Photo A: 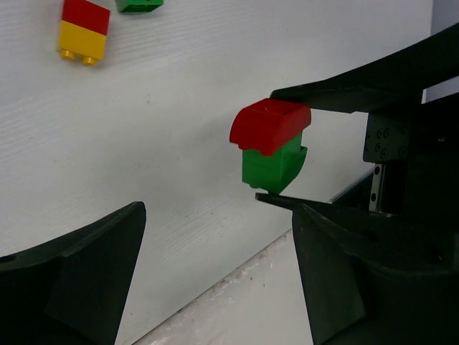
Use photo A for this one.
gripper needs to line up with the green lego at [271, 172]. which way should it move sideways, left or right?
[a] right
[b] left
a
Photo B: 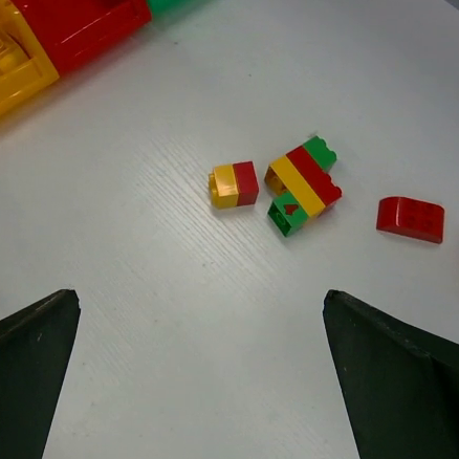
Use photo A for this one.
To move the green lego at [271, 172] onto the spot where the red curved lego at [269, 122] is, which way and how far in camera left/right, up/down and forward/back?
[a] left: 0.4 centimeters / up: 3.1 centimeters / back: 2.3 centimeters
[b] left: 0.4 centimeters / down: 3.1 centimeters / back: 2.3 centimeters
a
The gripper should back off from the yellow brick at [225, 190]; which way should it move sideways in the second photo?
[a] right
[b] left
b
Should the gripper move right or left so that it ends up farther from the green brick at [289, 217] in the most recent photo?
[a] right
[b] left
b
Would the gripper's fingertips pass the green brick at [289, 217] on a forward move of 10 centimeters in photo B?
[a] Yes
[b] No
b
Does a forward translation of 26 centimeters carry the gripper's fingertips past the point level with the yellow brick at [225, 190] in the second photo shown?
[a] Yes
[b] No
a
